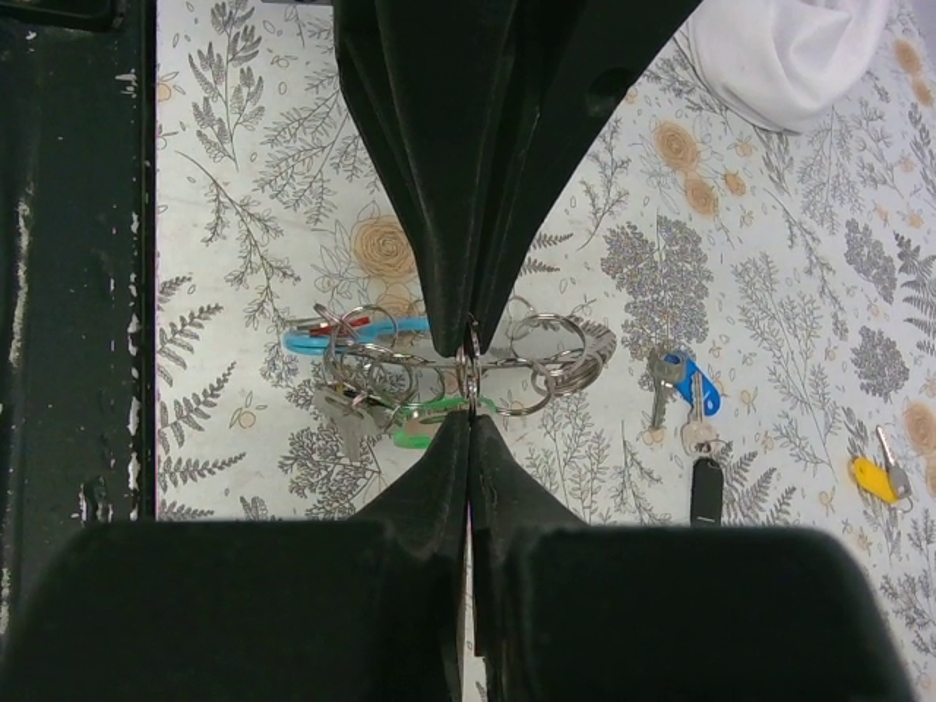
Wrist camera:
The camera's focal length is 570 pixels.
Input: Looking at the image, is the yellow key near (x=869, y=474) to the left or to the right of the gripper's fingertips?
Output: right
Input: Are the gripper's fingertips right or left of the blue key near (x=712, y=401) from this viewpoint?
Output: left
